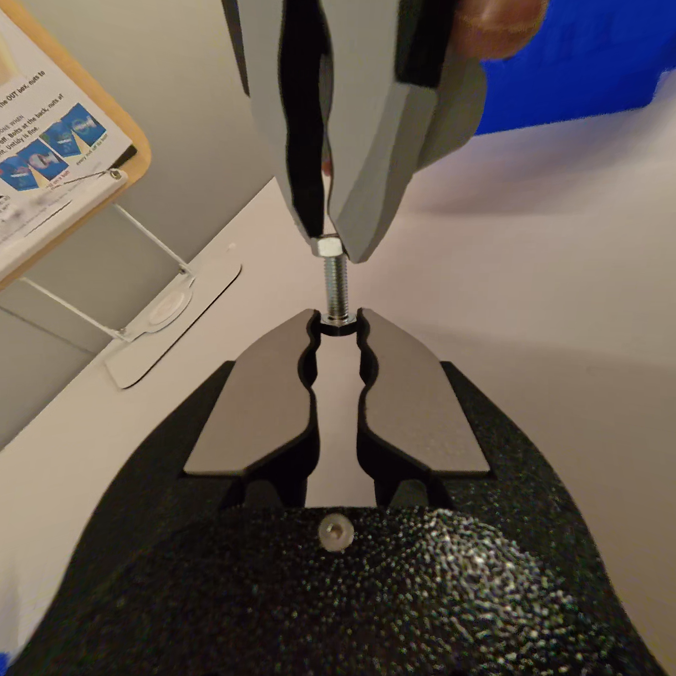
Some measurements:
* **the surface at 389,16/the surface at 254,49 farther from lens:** the surface at 254,49
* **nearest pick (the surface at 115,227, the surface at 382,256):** the surface at 382,256
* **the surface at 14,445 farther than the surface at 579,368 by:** 24.5 centimeters
